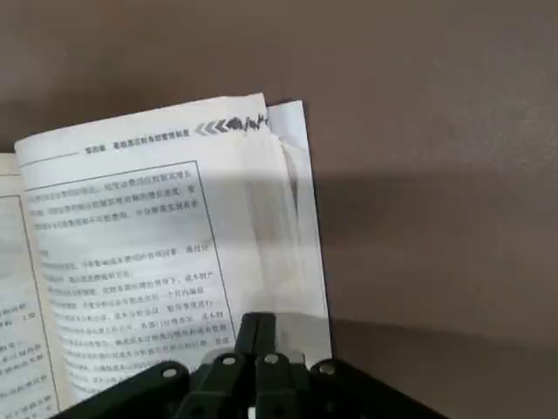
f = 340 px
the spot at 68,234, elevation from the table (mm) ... 37
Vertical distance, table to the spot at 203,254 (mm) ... 21
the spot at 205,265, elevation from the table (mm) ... 21
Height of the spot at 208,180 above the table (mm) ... 21
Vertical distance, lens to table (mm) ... 144
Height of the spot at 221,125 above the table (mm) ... 18
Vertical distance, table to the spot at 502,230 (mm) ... 0
